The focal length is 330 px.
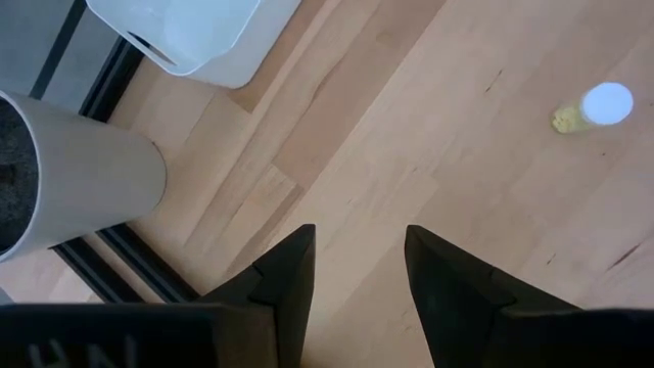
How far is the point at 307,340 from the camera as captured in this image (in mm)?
330

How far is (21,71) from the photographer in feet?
1.342

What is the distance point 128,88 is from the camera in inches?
14.55

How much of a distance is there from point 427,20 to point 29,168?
0.350 m

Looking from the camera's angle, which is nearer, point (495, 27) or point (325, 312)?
point (495, 27)

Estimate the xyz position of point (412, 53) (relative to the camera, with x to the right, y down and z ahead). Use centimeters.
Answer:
(7.4, -12.0, 29.5)

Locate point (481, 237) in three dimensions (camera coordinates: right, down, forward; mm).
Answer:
(132, 44, 287)

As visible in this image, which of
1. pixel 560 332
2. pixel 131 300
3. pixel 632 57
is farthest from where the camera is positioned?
pixel 131 300

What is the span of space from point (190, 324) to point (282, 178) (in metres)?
0.297

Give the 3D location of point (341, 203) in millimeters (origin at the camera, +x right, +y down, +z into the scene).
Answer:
(11, 16, 316)

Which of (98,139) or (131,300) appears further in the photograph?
(131,300)

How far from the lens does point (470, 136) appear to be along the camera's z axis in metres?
0.286

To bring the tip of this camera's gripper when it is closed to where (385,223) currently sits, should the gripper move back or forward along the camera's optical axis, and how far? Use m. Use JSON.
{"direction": "forward", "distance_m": 0.197}

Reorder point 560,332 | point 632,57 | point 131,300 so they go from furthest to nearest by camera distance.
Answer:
point 131,300
point 632,57
point 560,332

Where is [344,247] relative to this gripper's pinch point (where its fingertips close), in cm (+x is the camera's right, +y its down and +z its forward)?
(0.4, 3.9, 20.7)

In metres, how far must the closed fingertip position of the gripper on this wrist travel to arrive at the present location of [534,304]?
0.058

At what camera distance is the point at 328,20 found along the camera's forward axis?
0.312 metres

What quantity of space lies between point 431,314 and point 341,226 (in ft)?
0.768

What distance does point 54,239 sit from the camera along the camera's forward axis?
0.260 meters

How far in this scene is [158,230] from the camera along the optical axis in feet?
1.200

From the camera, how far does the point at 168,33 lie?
353 millimetres

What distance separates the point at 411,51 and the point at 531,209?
0.171 metres

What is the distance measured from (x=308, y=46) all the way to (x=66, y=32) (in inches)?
11.94

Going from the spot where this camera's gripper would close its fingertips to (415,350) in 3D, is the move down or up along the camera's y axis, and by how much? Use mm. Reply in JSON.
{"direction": "down", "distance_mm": 131}

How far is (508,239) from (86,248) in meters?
0.454

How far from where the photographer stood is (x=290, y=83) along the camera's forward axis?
323 mm

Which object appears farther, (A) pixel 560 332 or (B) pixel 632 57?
(B) pixel 632 57
